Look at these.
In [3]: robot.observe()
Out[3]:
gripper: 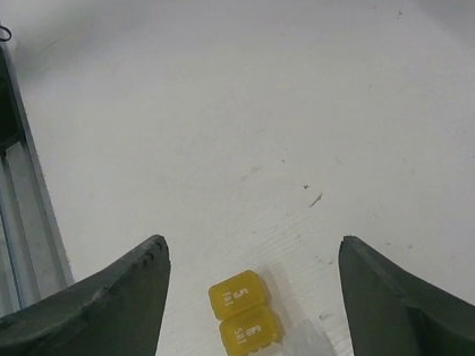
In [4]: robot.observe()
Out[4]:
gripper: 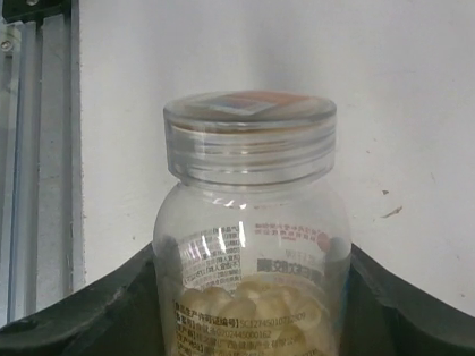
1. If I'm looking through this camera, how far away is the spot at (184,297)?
approximately 104 mm
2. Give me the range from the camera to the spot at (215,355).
approximately 102 mm
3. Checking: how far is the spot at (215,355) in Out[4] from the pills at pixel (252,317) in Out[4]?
approximately 13 mm
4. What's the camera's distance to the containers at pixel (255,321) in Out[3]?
approximately 323 mm
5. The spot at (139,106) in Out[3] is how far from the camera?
approximately 499 mm
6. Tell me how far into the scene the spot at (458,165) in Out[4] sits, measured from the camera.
approximately 315 mm
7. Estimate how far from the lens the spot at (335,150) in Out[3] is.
approximately 394 mm
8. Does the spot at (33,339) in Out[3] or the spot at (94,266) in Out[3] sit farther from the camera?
the spot at (94,266) in Out[3]
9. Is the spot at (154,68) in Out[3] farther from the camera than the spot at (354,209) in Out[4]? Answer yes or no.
yes
